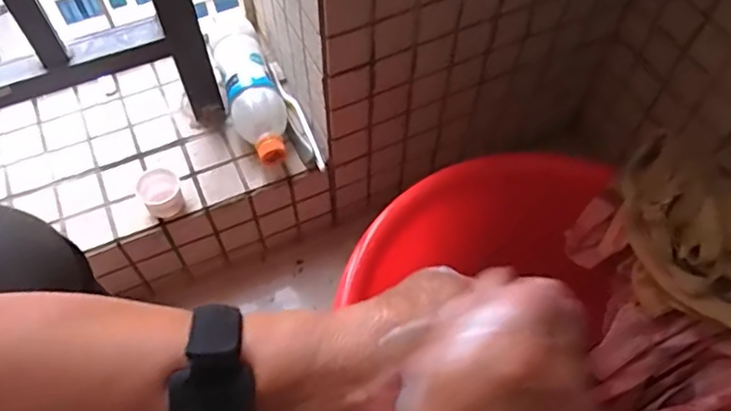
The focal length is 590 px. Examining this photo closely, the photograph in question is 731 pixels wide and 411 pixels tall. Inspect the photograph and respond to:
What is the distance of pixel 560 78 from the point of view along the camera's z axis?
0.779 meters

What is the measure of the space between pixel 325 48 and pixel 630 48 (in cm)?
41.4

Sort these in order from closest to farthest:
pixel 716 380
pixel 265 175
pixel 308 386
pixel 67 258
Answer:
pixel 308 386 < pixel 67 258 < pixel 716 380 < pixel 265 175

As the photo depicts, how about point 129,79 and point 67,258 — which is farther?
point 129,79

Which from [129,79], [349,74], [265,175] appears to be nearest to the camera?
[349,74]

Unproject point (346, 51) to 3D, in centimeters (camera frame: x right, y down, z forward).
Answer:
(-1.8, -14.6, 56.2)

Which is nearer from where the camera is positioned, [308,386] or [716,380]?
[308,386]

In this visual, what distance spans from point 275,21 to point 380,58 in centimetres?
18.0

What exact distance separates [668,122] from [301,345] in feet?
2.025

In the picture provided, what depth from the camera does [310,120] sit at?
726 mm

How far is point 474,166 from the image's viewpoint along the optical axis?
498 millimetres

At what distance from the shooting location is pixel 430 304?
28.2 centimetres

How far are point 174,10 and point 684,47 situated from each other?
564mm

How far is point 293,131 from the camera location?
70.6cm

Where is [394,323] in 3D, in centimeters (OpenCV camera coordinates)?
(1.3, 5.5, 27.5)

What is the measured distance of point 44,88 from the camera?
60.8cm

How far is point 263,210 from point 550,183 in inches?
13.78

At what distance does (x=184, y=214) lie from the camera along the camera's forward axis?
0.660 metres

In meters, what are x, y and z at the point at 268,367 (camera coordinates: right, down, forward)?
(-0.043, 0.071, 0.260)

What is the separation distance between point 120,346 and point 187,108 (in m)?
0.537

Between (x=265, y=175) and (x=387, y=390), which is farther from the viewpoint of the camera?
(x=265, y=175)

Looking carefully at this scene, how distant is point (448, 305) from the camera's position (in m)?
0.279

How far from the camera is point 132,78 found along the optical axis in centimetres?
76.1
